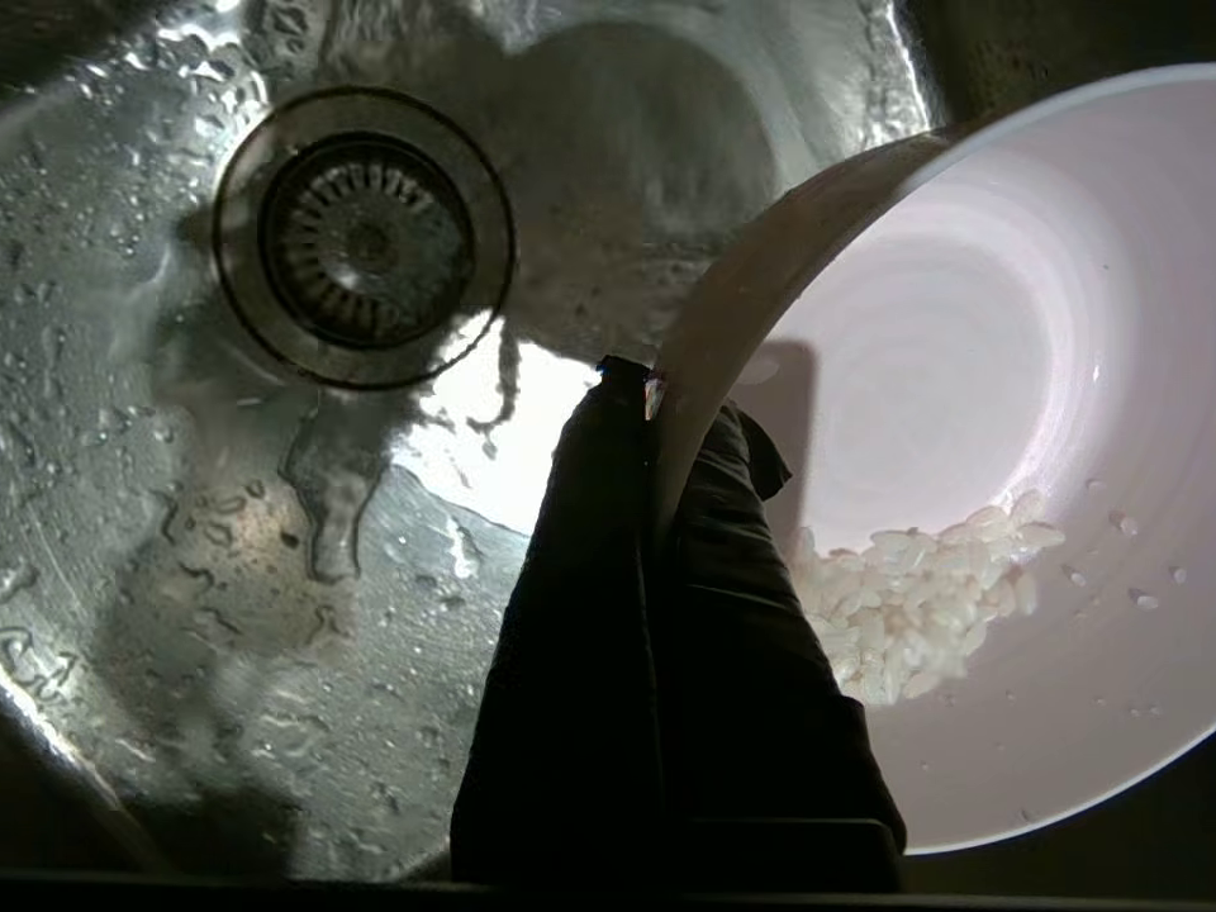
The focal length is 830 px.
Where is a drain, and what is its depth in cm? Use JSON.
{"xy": [361, 238], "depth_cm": 33.4}
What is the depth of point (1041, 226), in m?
0.150
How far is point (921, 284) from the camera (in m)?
0.157
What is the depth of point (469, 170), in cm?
33.1
